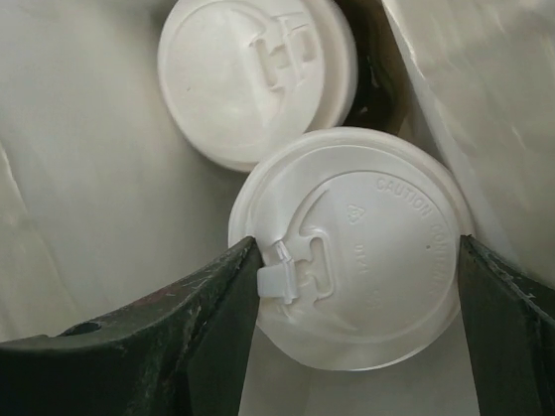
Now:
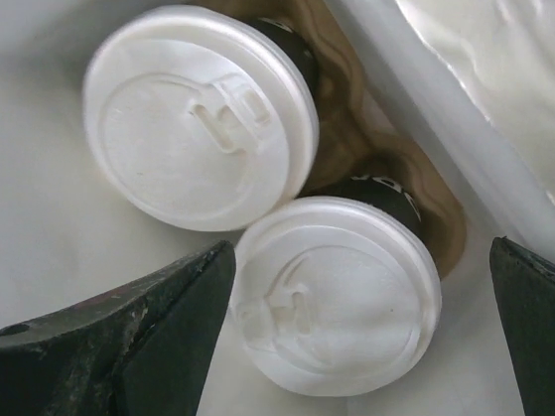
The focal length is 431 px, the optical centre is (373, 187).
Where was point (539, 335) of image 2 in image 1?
on the gripper
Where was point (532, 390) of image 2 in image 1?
on the gripper
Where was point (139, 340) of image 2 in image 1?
on the gripper
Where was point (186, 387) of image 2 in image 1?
on the gripper
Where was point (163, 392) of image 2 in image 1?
on the gripper
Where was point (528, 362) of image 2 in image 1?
on the gripper
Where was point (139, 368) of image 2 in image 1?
on the gripper
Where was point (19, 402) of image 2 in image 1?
on the gripper
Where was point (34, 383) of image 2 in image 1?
on the gripper
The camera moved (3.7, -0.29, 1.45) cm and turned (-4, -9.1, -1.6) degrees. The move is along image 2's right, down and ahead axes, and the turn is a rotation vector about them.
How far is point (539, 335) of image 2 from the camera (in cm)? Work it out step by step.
Match in image 1: it moves with the camera, so can't triangulate
Depth by eye ≈ 10.7 cm
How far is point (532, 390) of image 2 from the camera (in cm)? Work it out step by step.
Match in image 1: it moves with the camera, so can't triangulate
Depth by eye ≈ 11.1 cm
